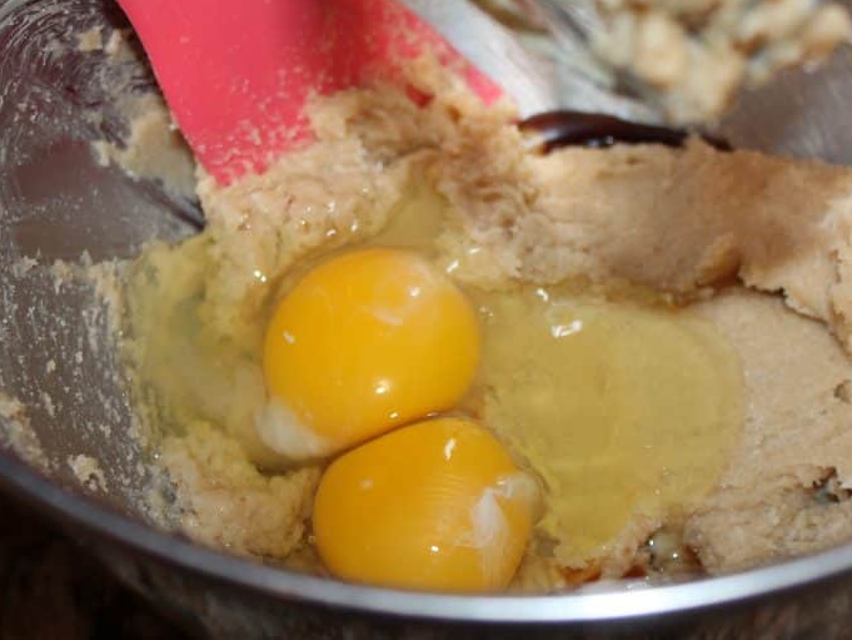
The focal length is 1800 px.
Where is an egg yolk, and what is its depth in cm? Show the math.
Pixel: (427, 510)
Opposite edges: (312, 517), (537, 504)
Size in pixels = √((537 − 312)² + (517 − 504)²) = 225 px
Actual size ≈ 3.8 cm
Distance from the camera = focal length × actual size ÷ size in pixels = 1800 × 3.8 ÷ 225 = 30.4 cm
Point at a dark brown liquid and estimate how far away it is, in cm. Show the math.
Pixel: (603, 133)
Opposite edges: (518, 124), (728, 145)
Size in pixels = √((728 − 518)² + (145 − 124)²) = 211 px
Actual size ≈ 4.2 cm
Distance from the camera = focal length × actual size ÷ size in pixels = 1800 × 4.2 ÷ 211 = 35.8 cm
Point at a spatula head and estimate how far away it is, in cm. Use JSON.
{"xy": [259, 26], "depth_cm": 33.2}
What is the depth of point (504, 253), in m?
0.338
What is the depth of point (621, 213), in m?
0.340
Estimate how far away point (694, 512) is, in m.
0.312
